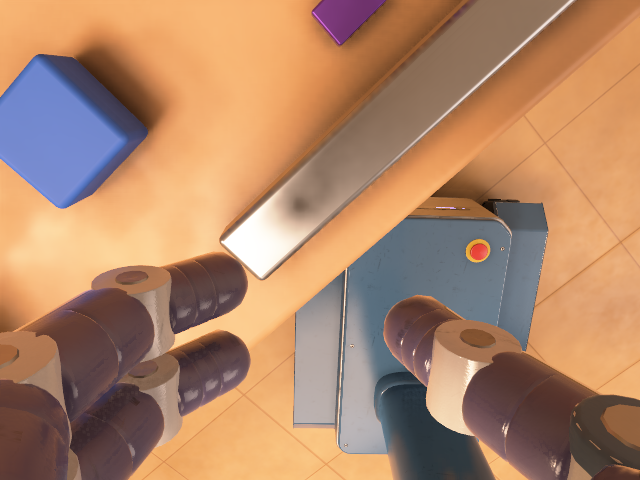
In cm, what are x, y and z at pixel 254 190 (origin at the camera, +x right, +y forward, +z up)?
(-2.8, 19.9, 2.1)

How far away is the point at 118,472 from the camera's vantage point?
0.09 m

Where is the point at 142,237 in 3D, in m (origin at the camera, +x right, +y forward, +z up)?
(-0.077, 0.204, 0.001)

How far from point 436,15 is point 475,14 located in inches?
0.80

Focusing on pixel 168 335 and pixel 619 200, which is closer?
pixel 168 335

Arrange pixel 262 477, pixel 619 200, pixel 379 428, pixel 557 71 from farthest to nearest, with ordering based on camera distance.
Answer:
pixel 262 477, pixel 619 200, pixel 379 428, pixel 557 71

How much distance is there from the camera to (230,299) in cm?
11.4

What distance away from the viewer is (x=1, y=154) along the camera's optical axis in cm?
16.6

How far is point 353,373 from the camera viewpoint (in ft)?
3.25

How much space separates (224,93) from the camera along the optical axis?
7.32 inches

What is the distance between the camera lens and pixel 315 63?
0.18 m

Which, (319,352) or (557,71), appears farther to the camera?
(319,352)

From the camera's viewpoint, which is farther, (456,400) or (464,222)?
(464,222)

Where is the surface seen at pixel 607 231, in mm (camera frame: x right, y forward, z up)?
(726, 1187, 21)

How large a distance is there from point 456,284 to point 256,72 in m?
0.82

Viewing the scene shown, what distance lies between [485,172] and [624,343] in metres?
0.65

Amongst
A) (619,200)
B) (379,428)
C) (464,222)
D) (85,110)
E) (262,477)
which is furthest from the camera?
(262,477)

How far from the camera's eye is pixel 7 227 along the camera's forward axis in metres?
0.20

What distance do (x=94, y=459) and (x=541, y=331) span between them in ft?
4.49

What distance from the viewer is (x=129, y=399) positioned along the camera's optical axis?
3.89 inches

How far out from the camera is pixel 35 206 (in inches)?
7.84

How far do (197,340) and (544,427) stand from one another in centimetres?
8.3

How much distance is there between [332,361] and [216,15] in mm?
953
